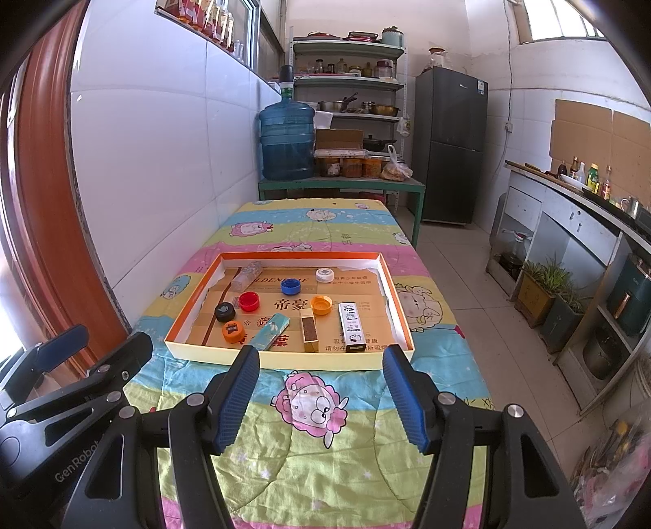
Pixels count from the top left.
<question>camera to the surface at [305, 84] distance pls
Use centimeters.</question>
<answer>173.7</answer>
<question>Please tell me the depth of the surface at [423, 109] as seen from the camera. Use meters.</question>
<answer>1.636</answer>
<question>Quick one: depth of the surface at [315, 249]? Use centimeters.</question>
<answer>51.6</answer>
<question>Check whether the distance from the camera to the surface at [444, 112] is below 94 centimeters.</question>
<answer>no</answer>
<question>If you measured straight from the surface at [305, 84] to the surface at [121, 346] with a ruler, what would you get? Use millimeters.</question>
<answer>2482</answer>
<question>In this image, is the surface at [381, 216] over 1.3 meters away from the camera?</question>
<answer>no</answer>
